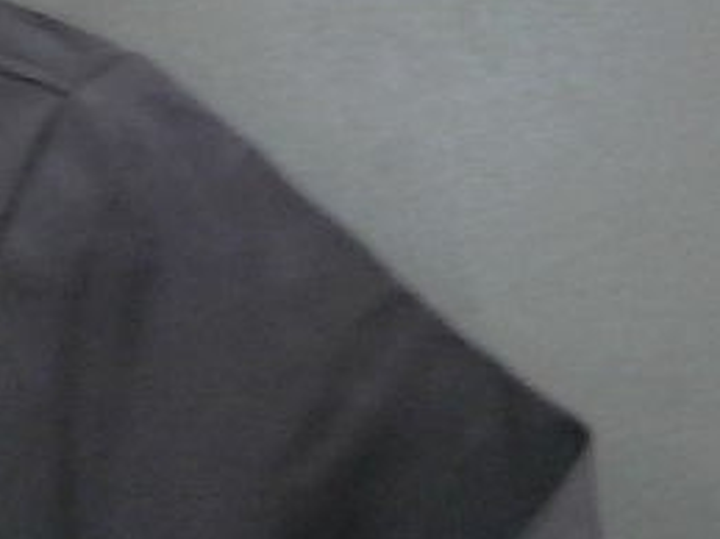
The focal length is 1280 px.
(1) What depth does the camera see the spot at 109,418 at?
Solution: Somewhere near 22.3 centimetres.
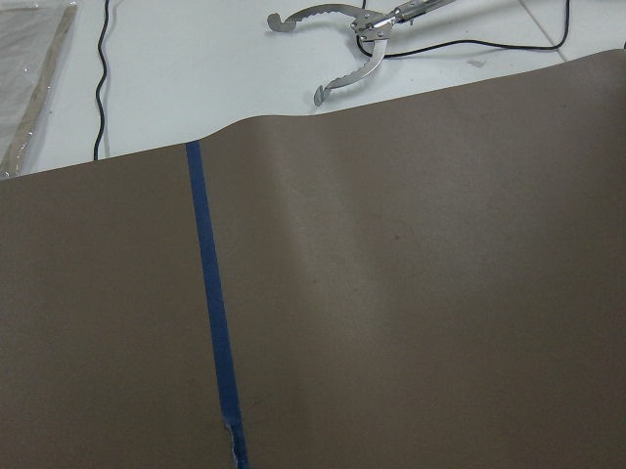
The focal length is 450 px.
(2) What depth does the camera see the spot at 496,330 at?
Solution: Somewhere near 26.3 centimetres.
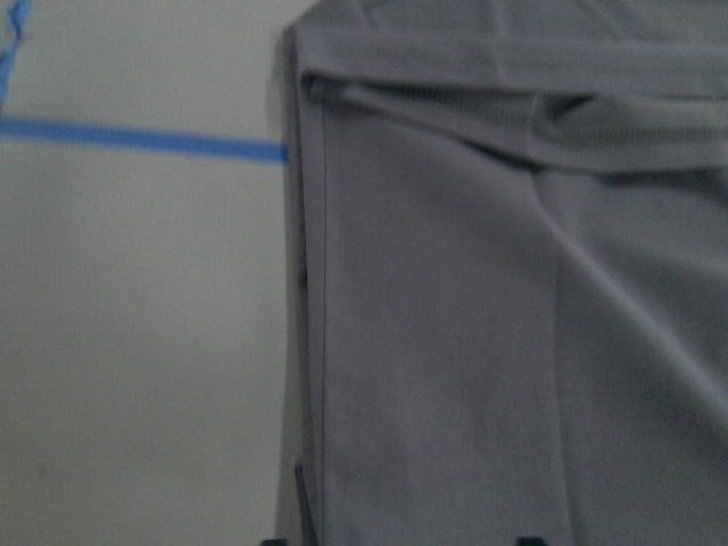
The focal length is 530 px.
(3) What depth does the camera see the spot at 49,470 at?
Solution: Somewhere near 19.5 centimetres.
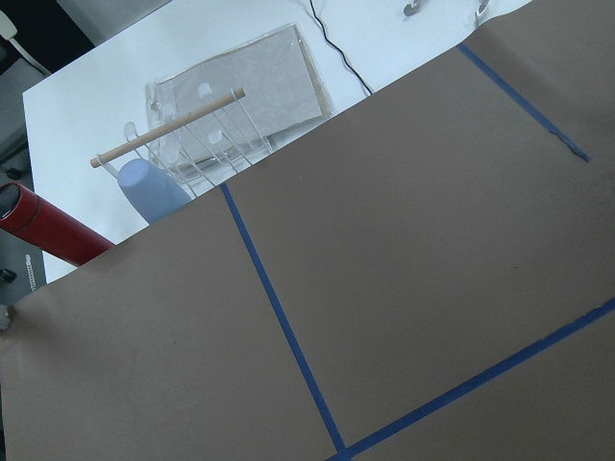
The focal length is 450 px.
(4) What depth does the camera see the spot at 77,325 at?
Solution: Somewhere near 62.7 centimetres.
